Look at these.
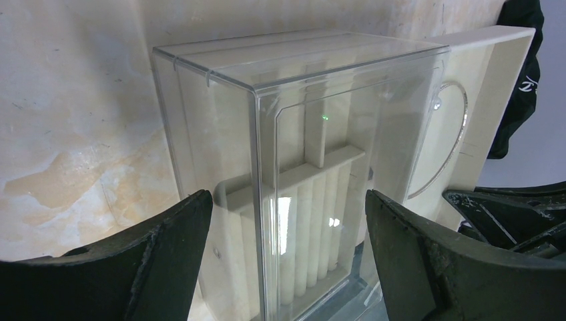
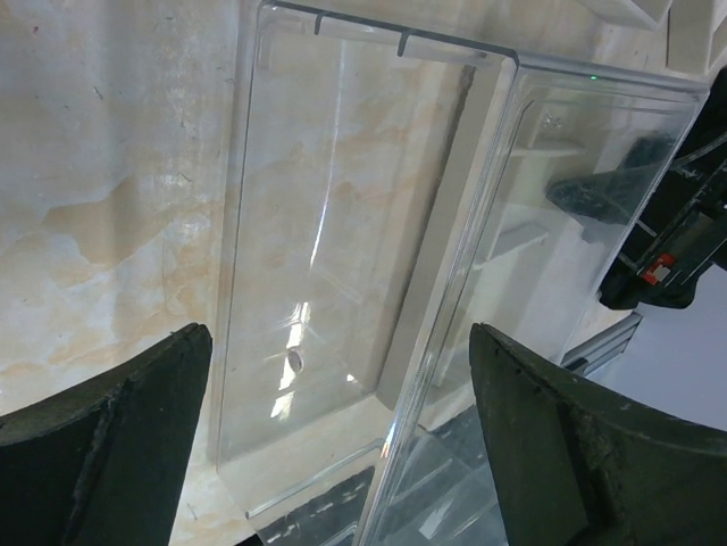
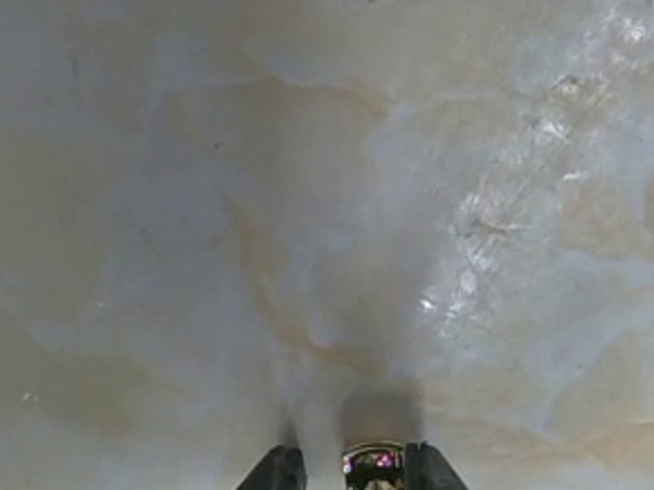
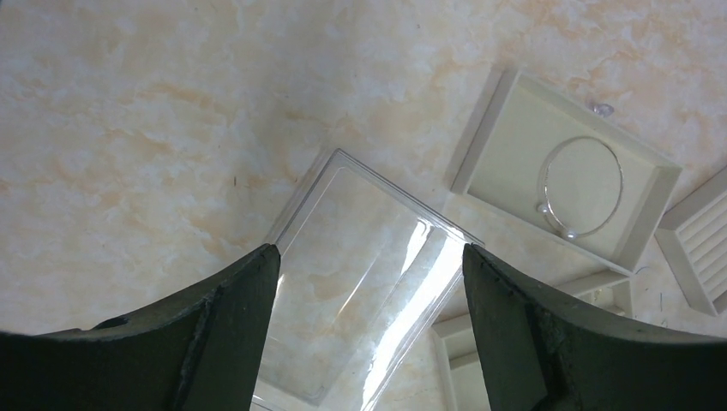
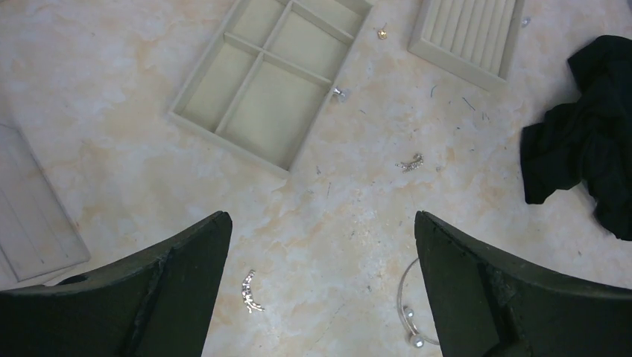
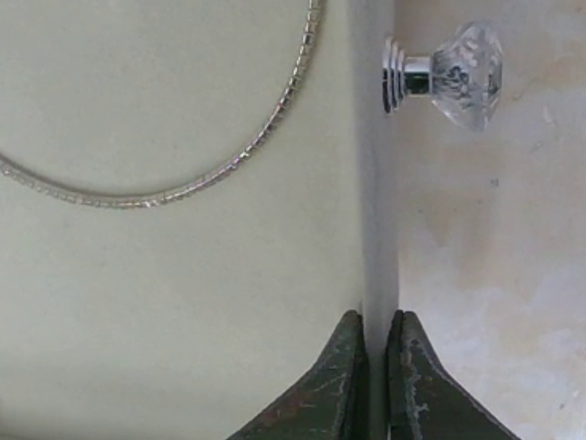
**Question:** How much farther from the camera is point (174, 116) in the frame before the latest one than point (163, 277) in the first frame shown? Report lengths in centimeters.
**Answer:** 22.5 centimetres

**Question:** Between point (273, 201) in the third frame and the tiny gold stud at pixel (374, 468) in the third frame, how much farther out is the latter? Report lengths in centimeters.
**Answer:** ~2.1 centimetres

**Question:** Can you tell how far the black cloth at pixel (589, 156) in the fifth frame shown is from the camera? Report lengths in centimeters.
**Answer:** ~40.4 centimetres

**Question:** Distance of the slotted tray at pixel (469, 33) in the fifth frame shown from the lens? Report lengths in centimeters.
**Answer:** ~42.0 centimetres

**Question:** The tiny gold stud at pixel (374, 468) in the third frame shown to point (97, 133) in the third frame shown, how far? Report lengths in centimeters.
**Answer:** ~6.6 centimetres

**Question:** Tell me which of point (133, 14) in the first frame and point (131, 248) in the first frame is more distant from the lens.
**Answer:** point (133, 14) in the first frame

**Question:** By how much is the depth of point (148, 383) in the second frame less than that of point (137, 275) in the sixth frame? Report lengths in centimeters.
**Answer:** 7.2 centimetres

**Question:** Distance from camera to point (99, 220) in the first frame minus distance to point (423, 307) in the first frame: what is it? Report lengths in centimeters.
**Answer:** ~9.4 centimetres

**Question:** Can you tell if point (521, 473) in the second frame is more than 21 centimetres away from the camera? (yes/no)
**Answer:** no

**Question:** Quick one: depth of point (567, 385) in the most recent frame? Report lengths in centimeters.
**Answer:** ~24.3 centimetres

